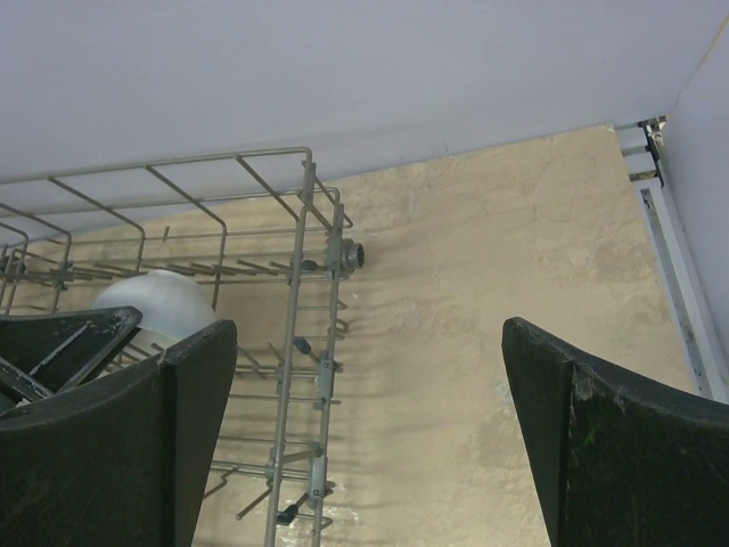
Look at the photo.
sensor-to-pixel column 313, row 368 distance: 18 inches
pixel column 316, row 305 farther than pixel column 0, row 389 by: 7 inches
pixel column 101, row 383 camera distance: 4 inches
